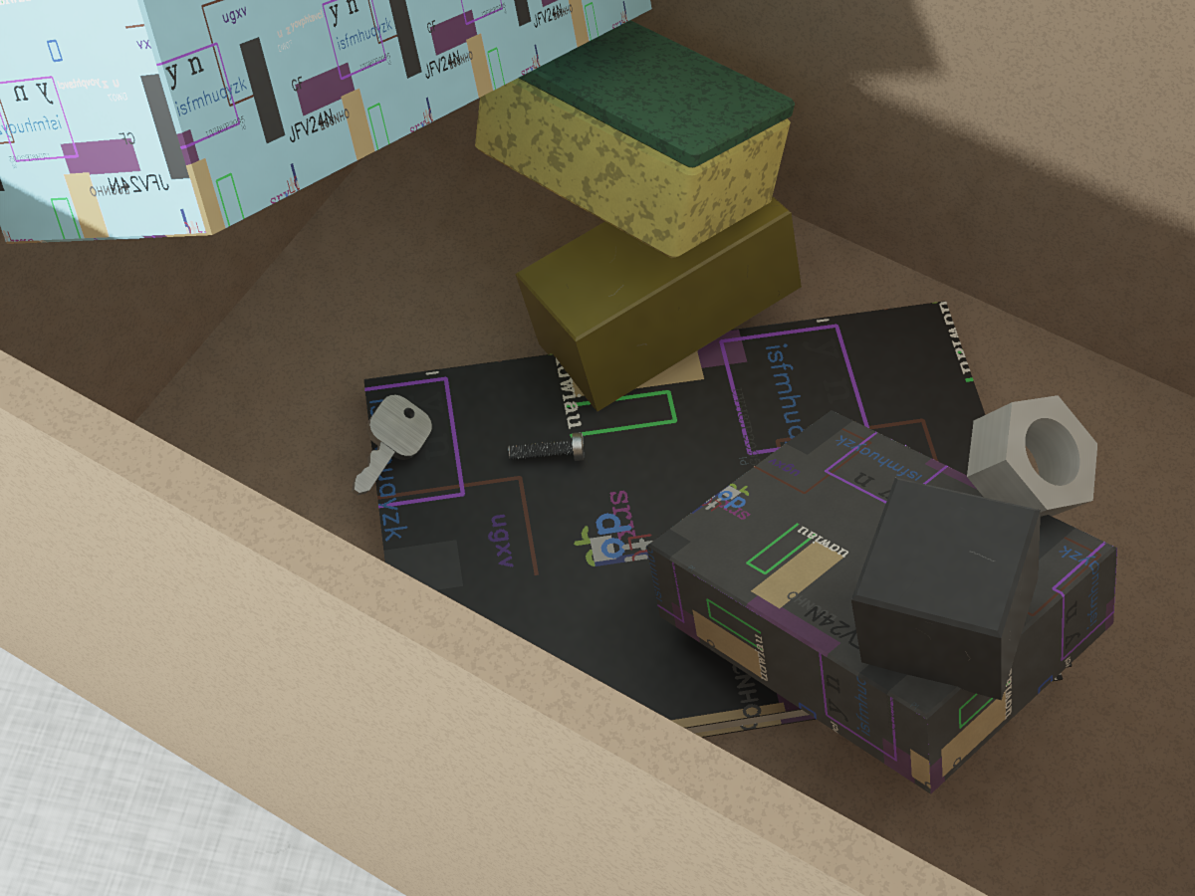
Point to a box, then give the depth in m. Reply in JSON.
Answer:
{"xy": [801, 576], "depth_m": 0.456}

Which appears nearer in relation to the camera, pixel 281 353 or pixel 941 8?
pixel 941 8

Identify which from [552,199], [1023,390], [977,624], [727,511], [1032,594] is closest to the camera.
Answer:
[977,624]

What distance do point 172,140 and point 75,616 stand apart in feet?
0.479

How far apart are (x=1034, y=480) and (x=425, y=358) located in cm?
22.6

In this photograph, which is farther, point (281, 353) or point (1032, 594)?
point (281, 353)

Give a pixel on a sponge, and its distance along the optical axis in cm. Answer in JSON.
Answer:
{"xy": [642, 135], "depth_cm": 48.6}

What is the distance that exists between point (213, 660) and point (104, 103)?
5.08 inches

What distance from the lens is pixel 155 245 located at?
1.695ft

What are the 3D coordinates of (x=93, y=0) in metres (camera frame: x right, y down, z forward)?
(-0.103, -0.092, 0.325)

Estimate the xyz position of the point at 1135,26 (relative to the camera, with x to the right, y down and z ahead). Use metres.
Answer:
(0.156, -0.122, 0.459)

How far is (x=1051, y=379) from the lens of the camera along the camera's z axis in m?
0.570

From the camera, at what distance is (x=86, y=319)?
50.1cm

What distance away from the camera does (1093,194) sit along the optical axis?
51.8 cm

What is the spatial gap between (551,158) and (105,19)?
0.684 feet

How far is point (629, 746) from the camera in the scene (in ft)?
0.891

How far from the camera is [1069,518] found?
0.542 m

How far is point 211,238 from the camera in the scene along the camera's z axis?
1.789 feet

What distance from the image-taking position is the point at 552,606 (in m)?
0.509
